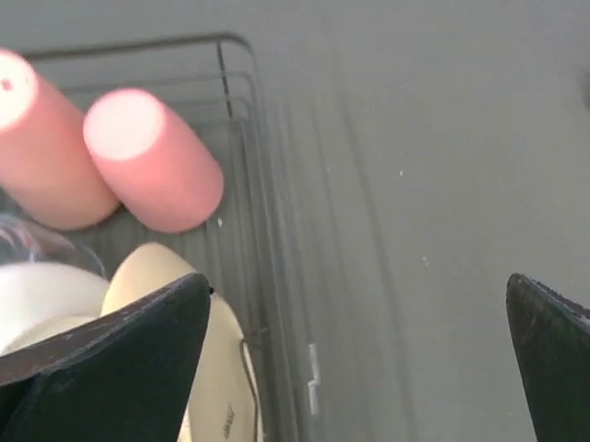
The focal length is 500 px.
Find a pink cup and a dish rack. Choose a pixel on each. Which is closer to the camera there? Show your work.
Pink cup: at (147, 152), depth ~ 31.6 cm
Dish rack: at (204, 74), depth ~ 48.4 cm
Comparison: 31.6 < 48.4
Answer: pink cup
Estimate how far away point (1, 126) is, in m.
0.289
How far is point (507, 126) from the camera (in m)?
0.493
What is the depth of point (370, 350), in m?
0.406
